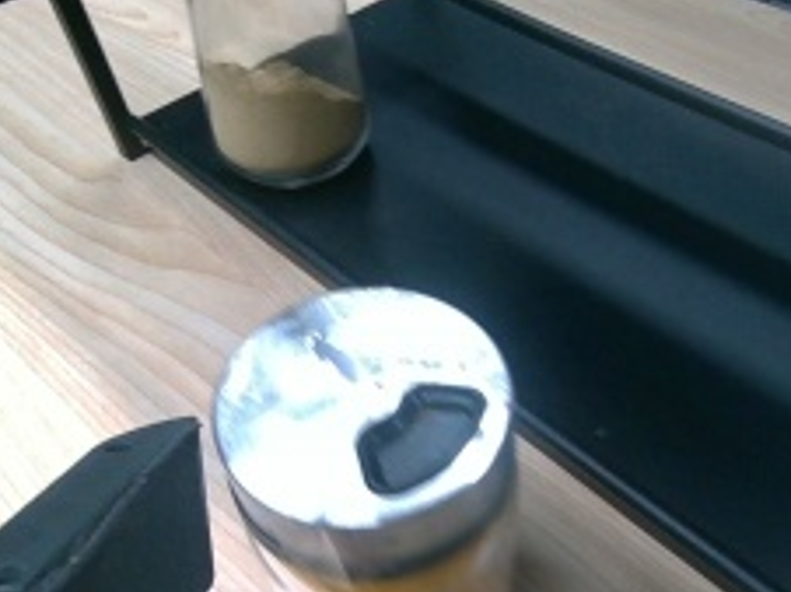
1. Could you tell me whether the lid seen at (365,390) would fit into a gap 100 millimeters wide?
yes
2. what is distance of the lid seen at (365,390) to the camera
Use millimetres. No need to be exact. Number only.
139
